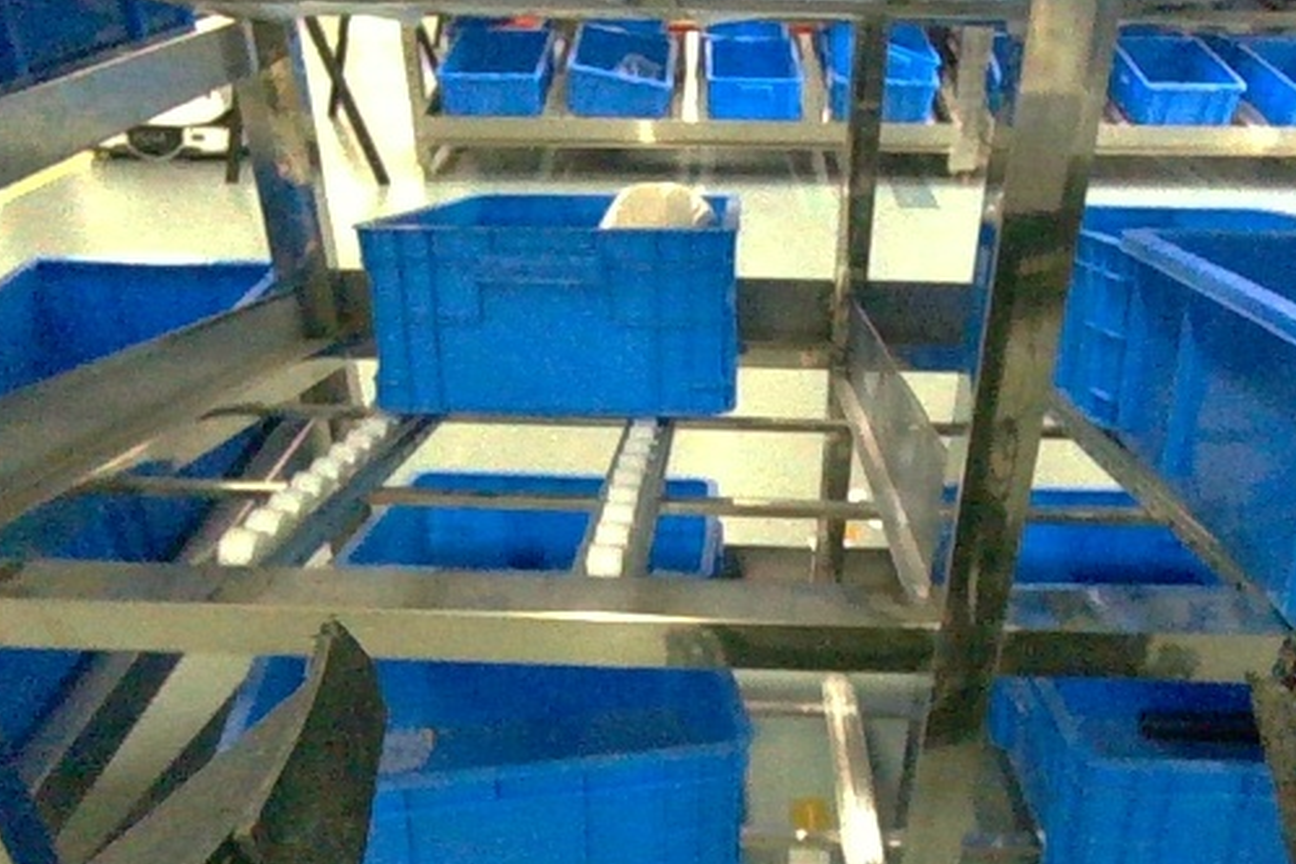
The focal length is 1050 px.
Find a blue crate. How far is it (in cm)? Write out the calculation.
Location: (516, 308)
Edge pixels: (373, 304), (735, 304)
Size in the image = 735 − 373 = 362 px
True size ≈ 29.4 cm
Distance = focal length × true size ÷ size in the image = 1050 × 29.4 ÷ 362 = 85.3 cm
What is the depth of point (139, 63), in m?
0.912
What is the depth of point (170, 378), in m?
0.967
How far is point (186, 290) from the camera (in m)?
1.291
